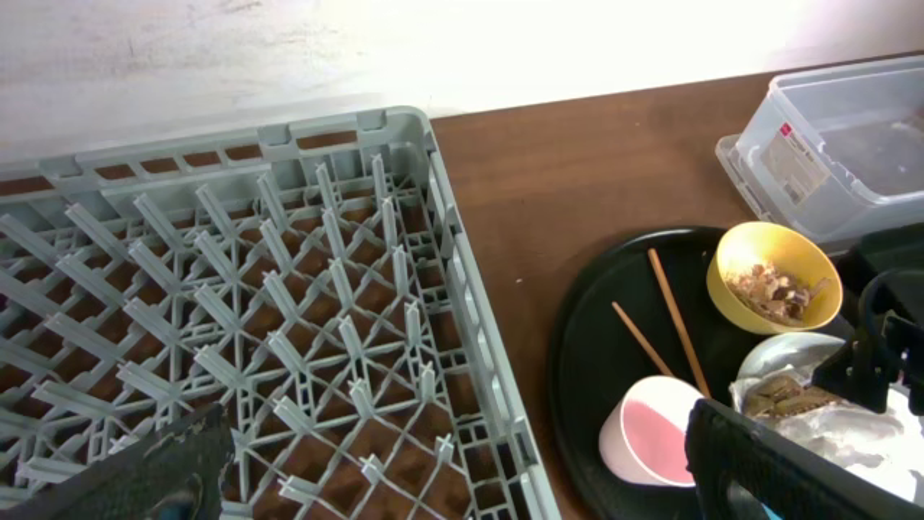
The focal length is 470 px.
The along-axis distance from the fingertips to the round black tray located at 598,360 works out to 292 millimetres.
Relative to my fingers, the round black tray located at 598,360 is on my right.
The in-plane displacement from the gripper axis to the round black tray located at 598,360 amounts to 130 millimetres to the right and 212 millimetres down.
